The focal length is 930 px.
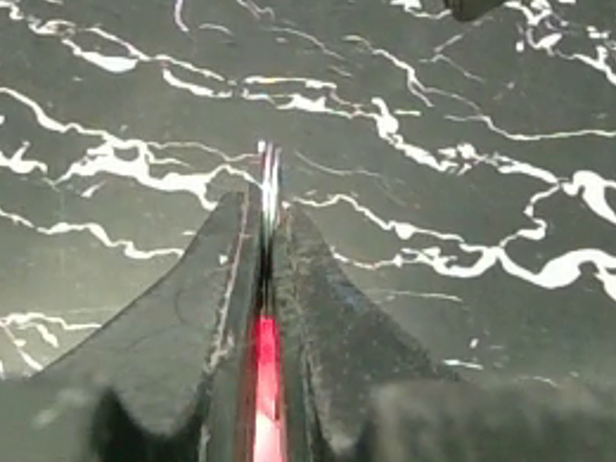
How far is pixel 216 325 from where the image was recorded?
0.305 ft

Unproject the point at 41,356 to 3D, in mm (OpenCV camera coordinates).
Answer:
(-109, 51, 386)

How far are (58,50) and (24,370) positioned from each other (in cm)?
16.2

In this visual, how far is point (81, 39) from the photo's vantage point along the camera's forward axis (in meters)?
0.46

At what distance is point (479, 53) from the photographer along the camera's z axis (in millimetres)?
468

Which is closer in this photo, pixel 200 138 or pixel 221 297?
pixel 221 297

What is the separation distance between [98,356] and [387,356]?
26 millimetres

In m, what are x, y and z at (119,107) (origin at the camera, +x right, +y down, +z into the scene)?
(-0.090, -0.059, 0.441)

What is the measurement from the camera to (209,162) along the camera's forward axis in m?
0.43

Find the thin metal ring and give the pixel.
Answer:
(273,164)

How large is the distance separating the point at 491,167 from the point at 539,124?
0.117 feet

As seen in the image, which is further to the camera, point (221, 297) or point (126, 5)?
point (126, 5)

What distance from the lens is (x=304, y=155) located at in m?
0.43

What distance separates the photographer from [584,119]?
0.45 meters

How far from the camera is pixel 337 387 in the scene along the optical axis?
2.99 inches

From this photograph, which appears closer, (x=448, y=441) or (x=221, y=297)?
(x=448, y=441)

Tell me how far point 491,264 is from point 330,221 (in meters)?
0.07

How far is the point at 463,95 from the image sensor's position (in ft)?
1.49
